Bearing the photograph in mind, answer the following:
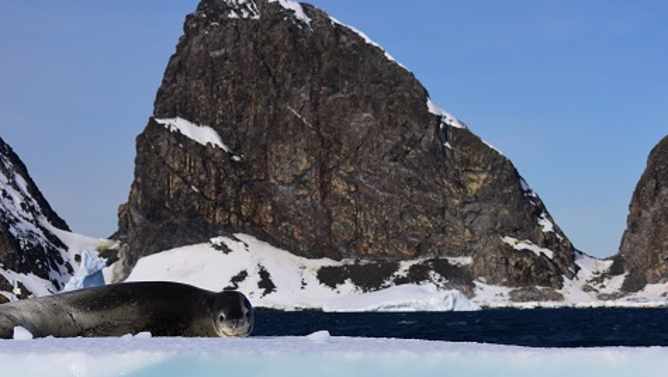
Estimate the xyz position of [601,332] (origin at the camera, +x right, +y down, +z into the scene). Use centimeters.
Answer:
(1479, 798, 5615)

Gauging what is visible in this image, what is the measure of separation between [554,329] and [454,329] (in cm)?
632

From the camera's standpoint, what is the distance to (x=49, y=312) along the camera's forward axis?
1518 cm

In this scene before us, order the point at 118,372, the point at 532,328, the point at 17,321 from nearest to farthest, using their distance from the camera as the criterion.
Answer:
the point at 118,372
the point at 17,321
the point at 532,328

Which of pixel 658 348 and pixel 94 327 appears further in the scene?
pixel 94 327

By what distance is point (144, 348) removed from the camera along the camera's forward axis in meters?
8.88

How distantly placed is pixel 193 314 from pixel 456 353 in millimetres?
7360

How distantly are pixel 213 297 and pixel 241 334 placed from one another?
78 centimetres

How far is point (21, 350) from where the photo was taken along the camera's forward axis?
8882 millimetres

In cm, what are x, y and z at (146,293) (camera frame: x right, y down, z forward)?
(-285, 159, 1564)

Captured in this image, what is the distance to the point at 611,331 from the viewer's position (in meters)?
58.0

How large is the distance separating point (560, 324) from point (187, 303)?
193 feet

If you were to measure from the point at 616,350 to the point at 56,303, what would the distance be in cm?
928

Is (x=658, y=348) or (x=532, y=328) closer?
(x=658, y=348)

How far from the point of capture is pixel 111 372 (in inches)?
339

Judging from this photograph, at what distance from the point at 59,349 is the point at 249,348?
165 centimetres

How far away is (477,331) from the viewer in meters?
58.5

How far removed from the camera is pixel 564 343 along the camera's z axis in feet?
136

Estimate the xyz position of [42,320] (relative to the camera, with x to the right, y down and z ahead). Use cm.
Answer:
(-424, 192, 1502)

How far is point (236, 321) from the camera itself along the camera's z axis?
1500cm

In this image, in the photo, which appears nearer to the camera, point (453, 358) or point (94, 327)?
point (453, 358)

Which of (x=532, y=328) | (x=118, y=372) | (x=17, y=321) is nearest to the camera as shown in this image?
(x=118, y=372)

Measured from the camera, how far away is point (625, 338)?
48256mm
